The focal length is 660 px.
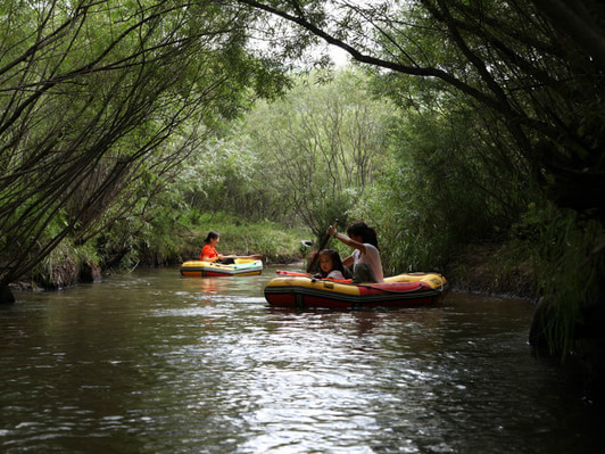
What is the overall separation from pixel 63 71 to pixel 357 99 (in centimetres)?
1159

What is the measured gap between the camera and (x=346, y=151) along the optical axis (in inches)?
792

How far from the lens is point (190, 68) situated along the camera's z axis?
8.87m

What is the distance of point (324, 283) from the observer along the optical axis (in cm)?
921

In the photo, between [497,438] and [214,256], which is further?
[214,256]

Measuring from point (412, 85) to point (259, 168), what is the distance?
561 inches

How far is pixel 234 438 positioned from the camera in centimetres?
361

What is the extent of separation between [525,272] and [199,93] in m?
5.96

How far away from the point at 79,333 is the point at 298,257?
55.4ft

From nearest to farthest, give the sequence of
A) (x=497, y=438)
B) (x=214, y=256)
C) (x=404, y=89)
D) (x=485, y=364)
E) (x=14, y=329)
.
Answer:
(x=497, y=438) < (x=485, y=364) < (x=14, y=329) < (x=404, y=89) < (x=214, y=256)

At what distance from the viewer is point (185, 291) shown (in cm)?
1212

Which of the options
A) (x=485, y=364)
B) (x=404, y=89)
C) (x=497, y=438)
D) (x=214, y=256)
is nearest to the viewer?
(x=497, y=438)

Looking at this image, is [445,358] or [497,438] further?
[445,358]

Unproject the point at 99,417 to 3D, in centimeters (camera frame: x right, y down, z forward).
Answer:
(-123, 115, 395)

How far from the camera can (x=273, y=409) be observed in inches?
165

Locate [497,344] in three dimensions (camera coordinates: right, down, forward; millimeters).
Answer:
(1925, 1157, 6522)

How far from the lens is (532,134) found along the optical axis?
6754 millimetres

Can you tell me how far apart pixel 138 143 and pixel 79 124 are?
6.02ft

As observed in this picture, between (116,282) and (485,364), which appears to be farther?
(116,282)

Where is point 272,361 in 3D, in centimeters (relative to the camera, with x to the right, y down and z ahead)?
(-26, 116, 568)

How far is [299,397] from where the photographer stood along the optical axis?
446 centimetres

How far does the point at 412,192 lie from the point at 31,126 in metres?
7.00

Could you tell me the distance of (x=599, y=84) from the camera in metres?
3.67
